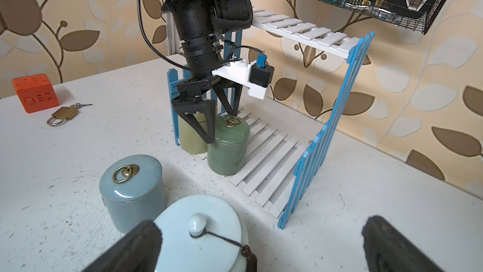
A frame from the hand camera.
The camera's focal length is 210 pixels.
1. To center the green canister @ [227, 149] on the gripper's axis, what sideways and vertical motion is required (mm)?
Left: 60 mm / down: 143 mm
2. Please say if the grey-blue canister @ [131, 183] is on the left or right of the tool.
Left
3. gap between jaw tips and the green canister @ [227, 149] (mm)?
298 mm
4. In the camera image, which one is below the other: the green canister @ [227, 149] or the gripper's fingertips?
The gripper's fingertips
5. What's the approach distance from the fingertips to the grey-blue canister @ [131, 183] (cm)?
16.0 cm
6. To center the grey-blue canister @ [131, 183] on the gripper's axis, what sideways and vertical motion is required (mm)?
Left: 182 mm / down: 129 mm
